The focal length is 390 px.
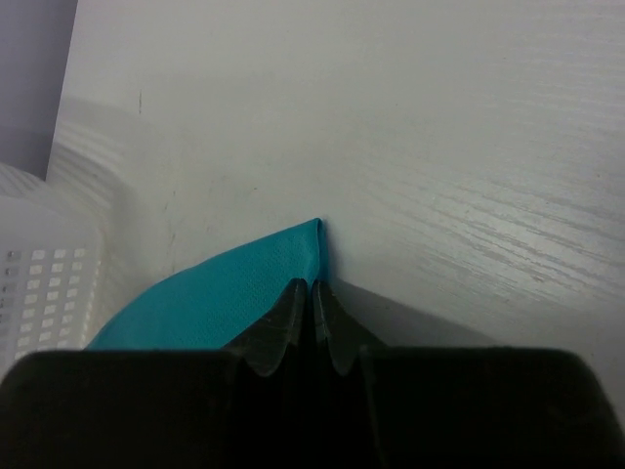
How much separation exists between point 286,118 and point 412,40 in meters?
0.062

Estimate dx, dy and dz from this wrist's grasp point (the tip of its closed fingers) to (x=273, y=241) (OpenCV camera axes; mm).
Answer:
(-13, -15, 14)

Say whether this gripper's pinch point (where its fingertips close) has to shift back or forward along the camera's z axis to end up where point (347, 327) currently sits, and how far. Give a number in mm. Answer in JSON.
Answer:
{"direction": "back", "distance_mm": 57}

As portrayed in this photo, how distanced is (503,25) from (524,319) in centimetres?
8.6

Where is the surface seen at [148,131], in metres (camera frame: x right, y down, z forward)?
(-0.110, -0.070, 0.261)

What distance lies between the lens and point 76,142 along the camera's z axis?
36.0 centimetres

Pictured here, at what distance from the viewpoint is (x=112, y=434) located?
0.029 meters

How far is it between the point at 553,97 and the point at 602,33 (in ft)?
0.057

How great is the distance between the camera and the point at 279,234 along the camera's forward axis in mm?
163

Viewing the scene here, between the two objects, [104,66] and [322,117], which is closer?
[322,117]

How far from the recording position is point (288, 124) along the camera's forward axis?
170 mm

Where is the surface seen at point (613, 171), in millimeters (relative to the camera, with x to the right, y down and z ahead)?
(75, -15, 94)

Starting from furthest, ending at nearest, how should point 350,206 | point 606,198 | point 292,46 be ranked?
point 292,46
point 350,206
point 606,198

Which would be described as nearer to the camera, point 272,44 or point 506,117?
point 506,117

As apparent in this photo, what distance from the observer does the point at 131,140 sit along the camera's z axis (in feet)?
0.913

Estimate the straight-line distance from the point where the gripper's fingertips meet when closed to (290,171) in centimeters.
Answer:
4.9

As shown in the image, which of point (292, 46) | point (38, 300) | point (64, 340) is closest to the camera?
point (292, 46)

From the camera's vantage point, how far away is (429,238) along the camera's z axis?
0.124 meters

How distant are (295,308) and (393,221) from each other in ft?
0.158

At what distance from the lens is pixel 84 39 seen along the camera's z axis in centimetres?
36.7

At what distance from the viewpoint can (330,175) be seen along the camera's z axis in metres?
0.153

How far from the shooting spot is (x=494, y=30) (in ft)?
0.375

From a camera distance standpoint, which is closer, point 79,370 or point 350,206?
point 79,370

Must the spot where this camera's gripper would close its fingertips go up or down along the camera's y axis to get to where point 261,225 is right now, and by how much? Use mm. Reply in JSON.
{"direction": "up", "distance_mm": 22}

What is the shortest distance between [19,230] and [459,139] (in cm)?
26.9

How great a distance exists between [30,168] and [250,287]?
15.92 inches

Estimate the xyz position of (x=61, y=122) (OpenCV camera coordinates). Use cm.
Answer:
(-26.1, -11.6, 39.9)
